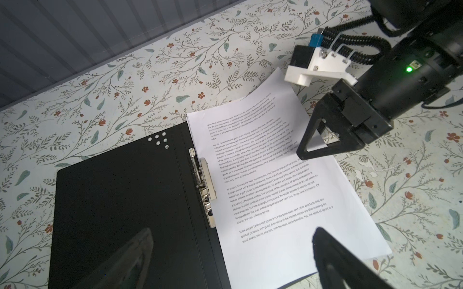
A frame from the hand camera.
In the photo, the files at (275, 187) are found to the right of the gripper.
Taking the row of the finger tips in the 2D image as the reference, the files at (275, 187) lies above it.
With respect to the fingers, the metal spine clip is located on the left.
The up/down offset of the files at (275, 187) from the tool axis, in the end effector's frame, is 0.10 m down.
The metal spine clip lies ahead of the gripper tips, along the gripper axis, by 0.16 m.
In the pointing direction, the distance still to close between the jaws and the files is 0.15 m.
